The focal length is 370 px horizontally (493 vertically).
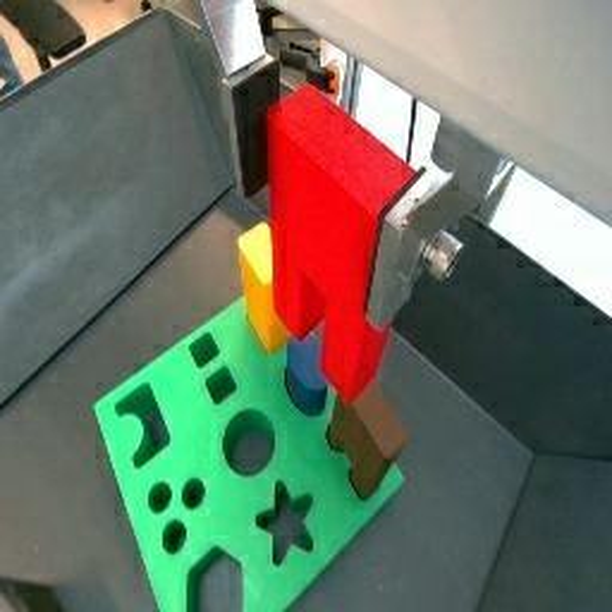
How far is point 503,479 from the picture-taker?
1.351 feet

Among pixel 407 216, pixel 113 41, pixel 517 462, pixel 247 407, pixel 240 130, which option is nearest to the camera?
pixel 407 216

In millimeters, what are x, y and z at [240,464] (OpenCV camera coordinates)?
(-65, 131, 409)

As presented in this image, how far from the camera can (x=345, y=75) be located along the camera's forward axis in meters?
0.467

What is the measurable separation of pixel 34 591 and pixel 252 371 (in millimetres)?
244

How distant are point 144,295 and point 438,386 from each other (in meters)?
0.393

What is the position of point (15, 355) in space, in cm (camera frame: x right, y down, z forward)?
(-33.5, 4.4, 43.6)

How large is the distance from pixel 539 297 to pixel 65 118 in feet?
1.848

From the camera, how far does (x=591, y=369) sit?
34.3cm

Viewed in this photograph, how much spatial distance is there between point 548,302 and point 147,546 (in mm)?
405

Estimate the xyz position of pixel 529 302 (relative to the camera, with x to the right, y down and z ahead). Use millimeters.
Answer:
(223, -3, 358)

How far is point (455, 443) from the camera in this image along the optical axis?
1.401ft

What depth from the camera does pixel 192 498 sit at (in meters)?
0.375

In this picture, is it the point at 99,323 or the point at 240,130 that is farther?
the point at 99,323

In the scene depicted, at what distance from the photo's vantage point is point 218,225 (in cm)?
55.7

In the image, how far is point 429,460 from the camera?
0.419 m

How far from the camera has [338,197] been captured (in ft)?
0.447

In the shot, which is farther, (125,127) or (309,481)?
(125,127)

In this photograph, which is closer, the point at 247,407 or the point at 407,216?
the point at 407,216

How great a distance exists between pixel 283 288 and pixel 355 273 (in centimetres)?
6.5

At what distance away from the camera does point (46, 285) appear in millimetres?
454

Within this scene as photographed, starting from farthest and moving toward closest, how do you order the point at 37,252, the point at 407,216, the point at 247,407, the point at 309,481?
1. the point at 37,252
2. the point at 247,407
3. the point at 309,481
4. the point at 407,216

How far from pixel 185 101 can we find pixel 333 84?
22.9 cm
